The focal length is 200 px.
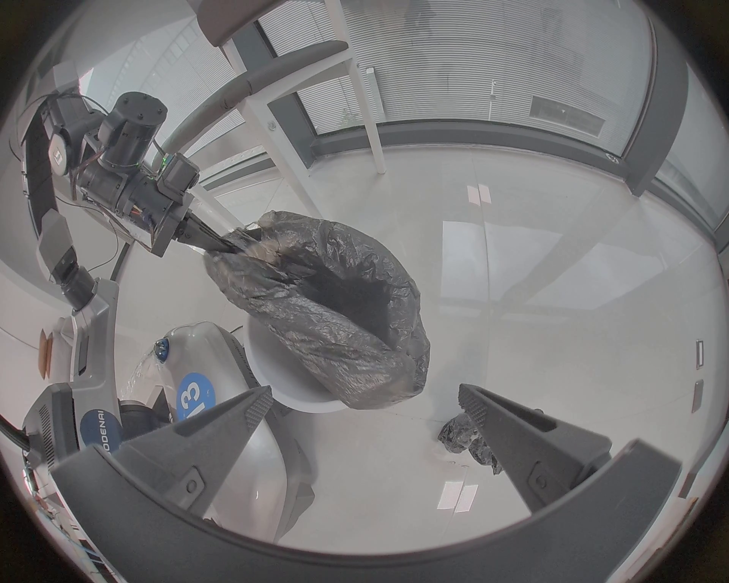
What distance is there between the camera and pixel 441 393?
14.20 inches

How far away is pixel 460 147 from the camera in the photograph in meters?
0.577

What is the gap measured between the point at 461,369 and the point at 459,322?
0.101 metres

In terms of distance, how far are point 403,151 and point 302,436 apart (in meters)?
0.966

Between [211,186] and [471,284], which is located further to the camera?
[211,186]

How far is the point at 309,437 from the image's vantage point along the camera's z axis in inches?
15.57

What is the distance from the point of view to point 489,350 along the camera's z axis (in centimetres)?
36.1

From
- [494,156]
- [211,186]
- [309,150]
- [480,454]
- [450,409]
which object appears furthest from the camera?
[211,186]

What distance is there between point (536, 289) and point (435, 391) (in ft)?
1.075

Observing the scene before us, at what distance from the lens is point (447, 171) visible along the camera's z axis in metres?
0.541

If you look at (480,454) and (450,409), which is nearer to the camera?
(480,454)

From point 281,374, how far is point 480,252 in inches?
18.88

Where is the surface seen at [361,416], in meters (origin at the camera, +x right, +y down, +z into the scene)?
(-0.007, 0.267, 0.388)

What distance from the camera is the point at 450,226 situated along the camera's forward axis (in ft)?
1.530

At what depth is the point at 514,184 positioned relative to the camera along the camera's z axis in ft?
1.488

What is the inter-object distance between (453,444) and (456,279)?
0.333 meters

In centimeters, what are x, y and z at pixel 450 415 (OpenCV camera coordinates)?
(17.3, 24.4, 33.9)

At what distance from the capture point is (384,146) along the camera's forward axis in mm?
672

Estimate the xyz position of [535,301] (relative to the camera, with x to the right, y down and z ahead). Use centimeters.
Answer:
(38.6, 1.7, 35.7)

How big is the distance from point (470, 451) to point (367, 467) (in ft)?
0.800

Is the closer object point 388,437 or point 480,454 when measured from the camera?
point 480,454

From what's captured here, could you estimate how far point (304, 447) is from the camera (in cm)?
38.9

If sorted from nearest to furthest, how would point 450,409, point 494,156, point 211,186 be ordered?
point 450,409, point 494,156, point 211,186
